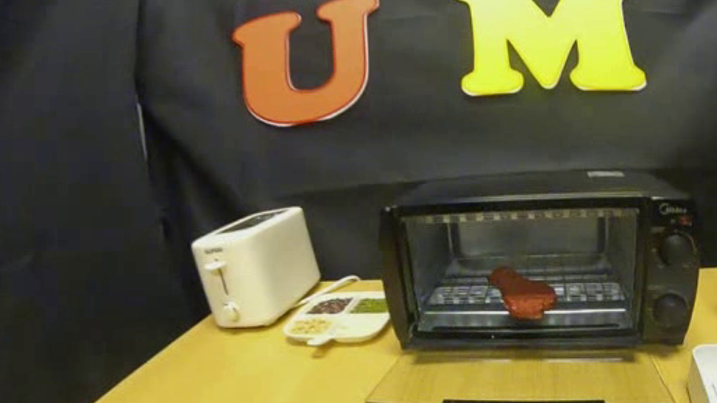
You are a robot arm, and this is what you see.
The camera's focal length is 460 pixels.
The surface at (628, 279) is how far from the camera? 40.4 centimeters
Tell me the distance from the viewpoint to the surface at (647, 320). 36.8 centimeters
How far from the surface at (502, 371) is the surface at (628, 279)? 17.9 centimeters
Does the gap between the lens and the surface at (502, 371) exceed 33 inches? nope
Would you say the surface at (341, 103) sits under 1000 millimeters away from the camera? yep
